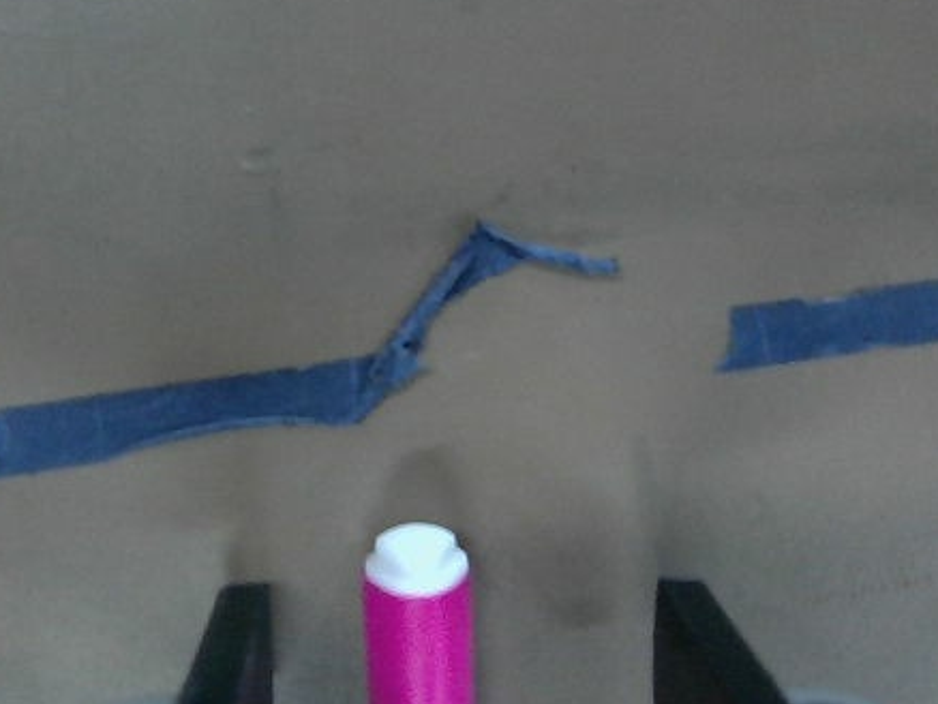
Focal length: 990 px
Q1. How far is the pink pen displaced sideways from the gripper fingers (inches)?
A1. 0.3 inches left

Q2. The pink pen relative to the end effector axis, up/down, as seen from the wrist camera (inches)?
A2. 0.6 inches up

